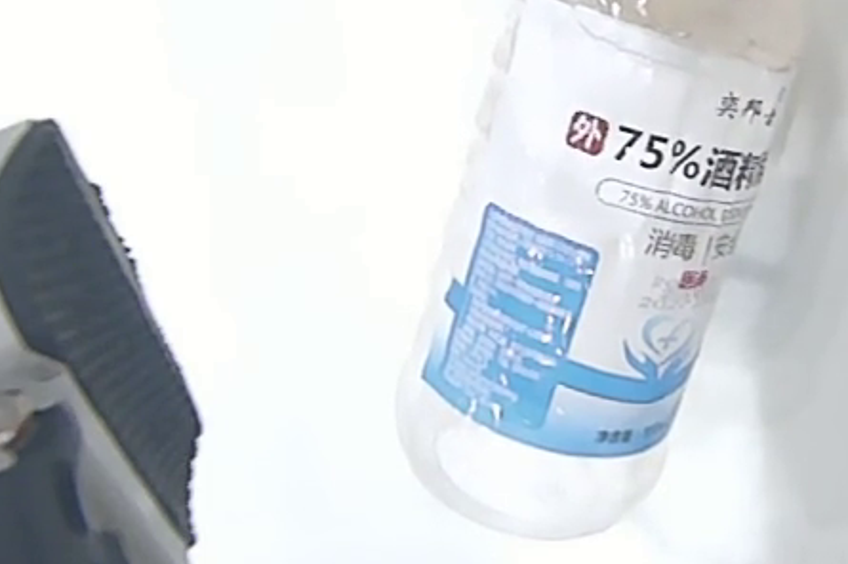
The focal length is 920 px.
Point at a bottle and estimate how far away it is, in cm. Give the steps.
Pixel: (603, 208)
Opposite edges: (490, 79), (776, 154)
Size in pixels = sqrt((776 - 490)^2 + (154 - 79)^2) = 296 px
Physical size ≈ 6.0 cm
Distance from the camera = focal length * physical size / size in pixels = 920 * 6.0 / 296 = 18.6 cm
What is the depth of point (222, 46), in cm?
24.9
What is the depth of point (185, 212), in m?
0.265
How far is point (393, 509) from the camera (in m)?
0.280
